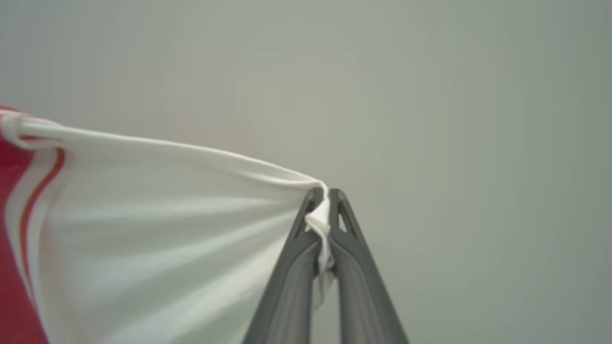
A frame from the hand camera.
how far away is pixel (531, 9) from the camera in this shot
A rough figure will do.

About 269 mm from the camera.

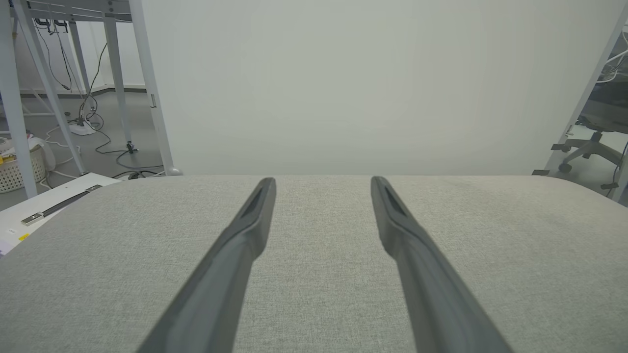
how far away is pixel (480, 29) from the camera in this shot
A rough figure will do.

About 522 mm from the camera.

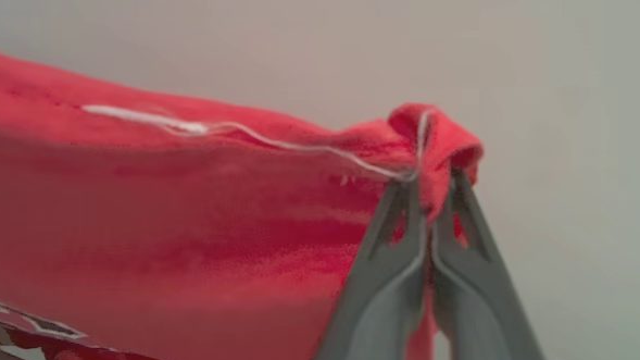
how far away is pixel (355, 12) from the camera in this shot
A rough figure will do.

About 219 mm from the camera.

